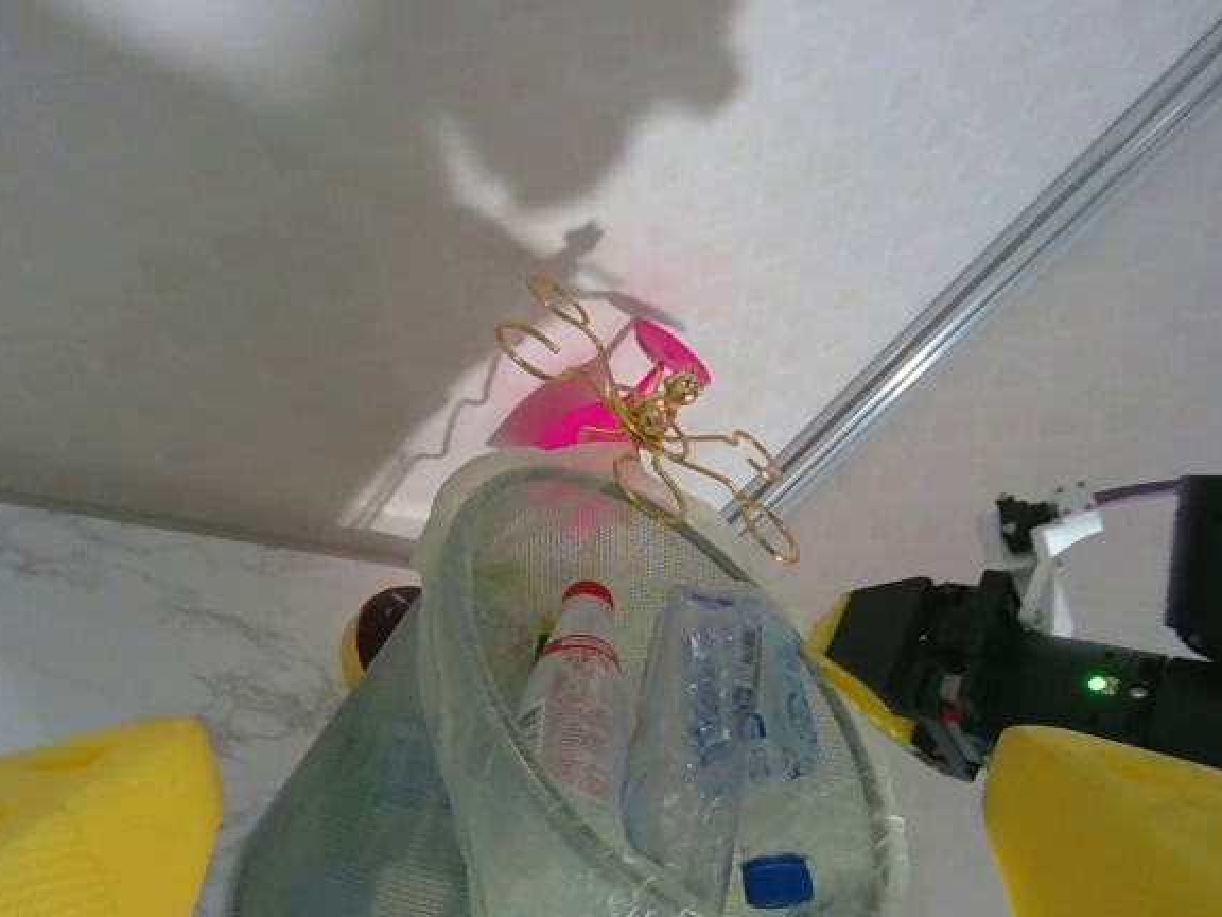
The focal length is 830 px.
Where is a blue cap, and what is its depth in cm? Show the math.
Position in the image: (777, 875)
Opposite edges: (743, 885), (810, 877)
Size in pixels = √((810 − 743)² + (885 − 877)²) = 67 px
Actual size ≈ 3.0 cm
Depth = focal length × actual size ÷ size in pixels = 830 × 3.0 ÷ 67 = 37.2 cm
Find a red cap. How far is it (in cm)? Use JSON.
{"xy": [588, 591], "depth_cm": 47.2}
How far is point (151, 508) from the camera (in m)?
0.63
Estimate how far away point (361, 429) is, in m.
0.65
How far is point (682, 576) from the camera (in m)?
0.51
